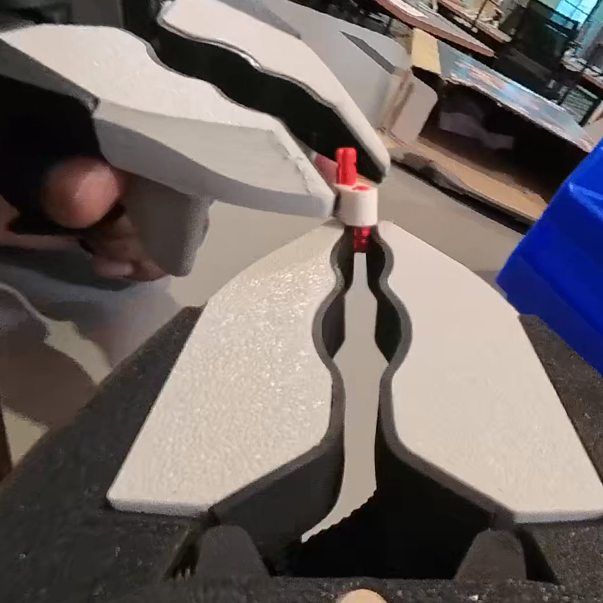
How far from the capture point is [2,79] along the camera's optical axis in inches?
4.85

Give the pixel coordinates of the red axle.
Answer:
[345, 163]

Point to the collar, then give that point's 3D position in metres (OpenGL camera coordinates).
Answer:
(355,205), at (0.014, 0.023, -0.120)

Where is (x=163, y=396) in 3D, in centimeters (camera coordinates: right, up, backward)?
(-2.0, -1.4, -8.2)

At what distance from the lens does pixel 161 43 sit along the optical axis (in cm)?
15.3

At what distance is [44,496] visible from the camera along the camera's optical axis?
71 mm

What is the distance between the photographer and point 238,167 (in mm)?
118

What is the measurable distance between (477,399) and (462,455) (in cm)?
1.1

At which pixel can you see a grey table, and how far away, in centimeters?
(448, 212), 45.8 centimeters

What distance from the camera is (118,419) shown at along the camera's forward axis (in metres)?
0.079

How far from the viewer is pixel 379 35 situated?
0.968 m

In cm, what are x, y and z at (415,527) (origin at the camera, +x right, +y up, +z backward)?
(1.7, -3.2, -7.6)

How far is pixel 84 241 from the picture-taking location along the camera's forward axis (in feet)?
0.676

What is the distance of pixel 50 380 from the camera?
0.200 m
